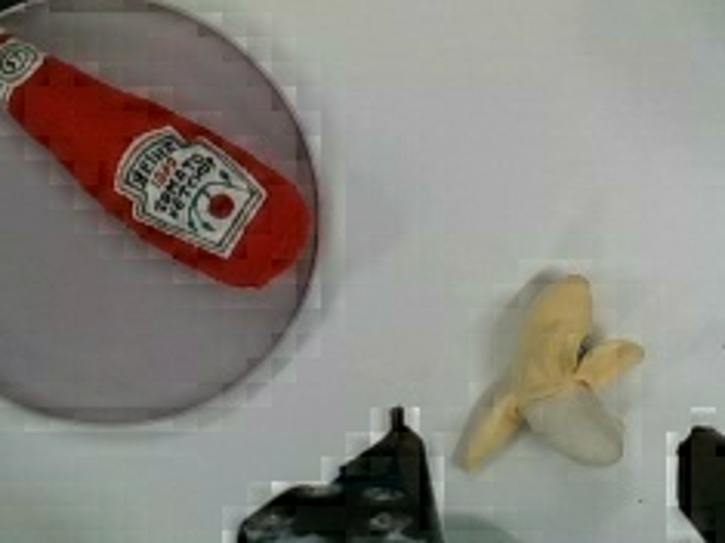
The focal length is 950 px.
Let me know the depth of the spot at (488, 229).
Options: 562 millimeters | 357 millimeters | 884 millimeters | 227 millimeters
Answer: 562 millimeters
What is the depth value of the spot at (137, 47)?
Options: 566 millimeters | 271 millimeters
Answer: 566 millimeters
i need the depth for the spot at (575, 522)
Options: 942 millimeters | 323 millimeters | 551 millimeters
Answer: 551 millimeters
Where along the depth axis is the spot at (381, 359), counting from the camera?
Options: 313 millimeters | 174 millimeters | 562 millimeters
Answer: 562 millimeters
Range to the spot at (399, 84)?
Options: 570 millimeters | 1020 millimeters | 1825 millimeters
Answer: 570 millimeters
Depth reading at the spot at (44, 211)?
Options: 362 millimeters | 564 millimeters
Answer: 564 millimeters
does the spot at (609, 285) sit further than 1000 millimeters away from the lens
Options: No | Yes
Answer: No
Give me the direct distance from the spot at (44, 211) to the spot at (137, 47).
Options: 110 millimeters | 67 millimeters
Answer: 110 millimeters
